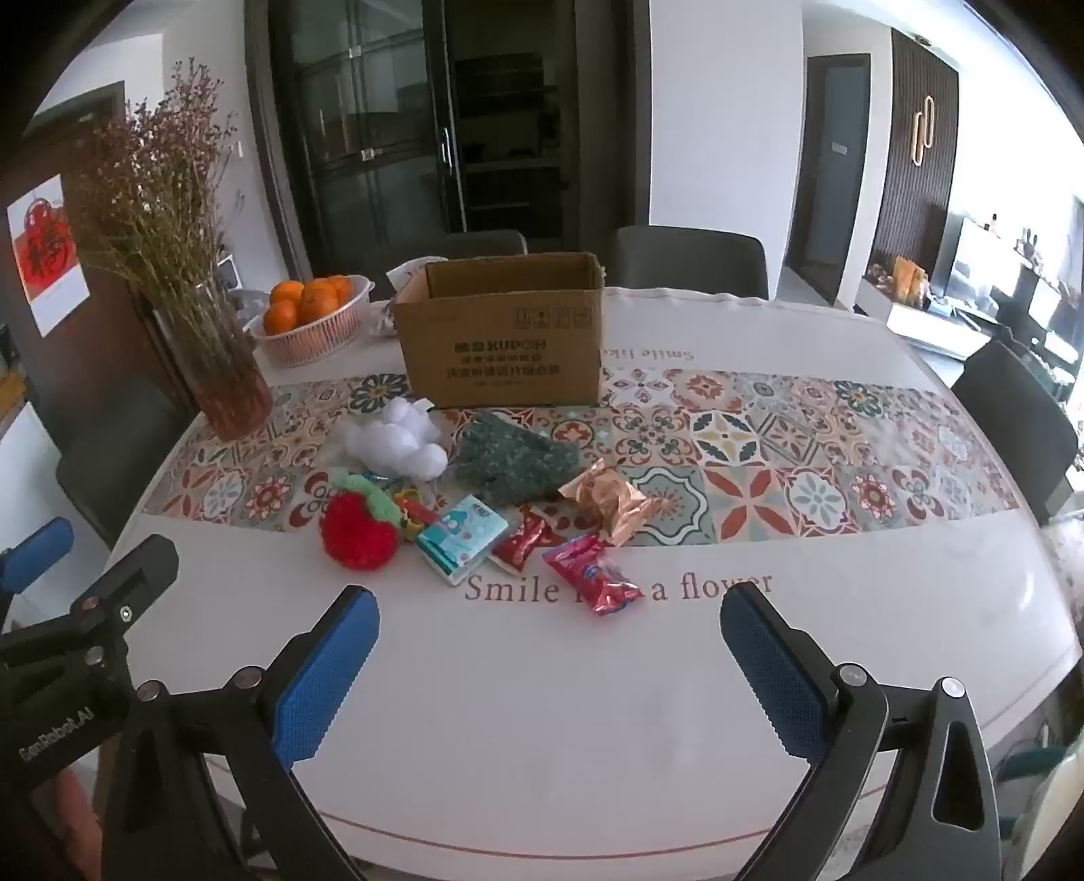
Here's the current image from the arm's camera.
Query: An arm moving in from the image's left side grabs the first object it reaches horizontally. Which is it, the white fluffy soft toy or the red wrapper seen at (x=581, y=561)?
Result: The white fluffy soft toy.
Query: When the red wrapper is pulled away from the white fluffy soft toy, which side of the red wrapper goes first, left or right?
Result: Right.
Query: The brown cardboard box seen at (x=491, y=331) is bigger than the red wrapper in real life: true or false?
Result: True.
